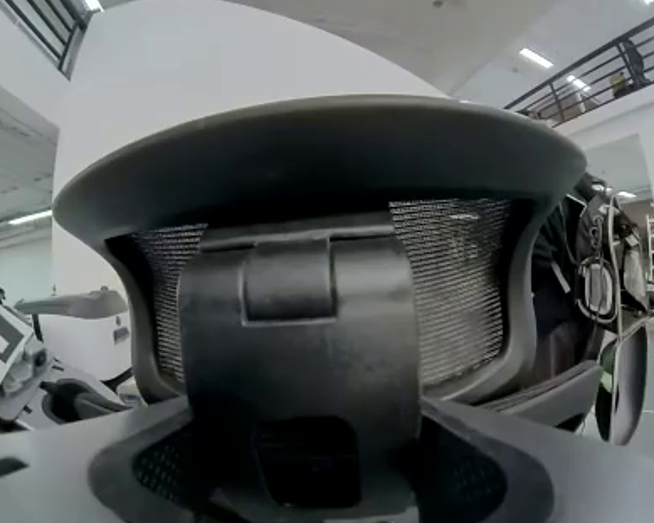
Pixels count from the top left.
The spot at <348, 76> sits 164.8 cm from the camera.
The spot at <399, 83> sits 176.6 cm from the camera.
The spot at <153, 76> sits 135.8 cm from the camera.
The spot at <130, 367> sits 101.2 cm from the camera.
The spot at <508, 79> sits 427.5 cm from the camera.
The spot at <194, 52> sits 141.3 cm from the camera.
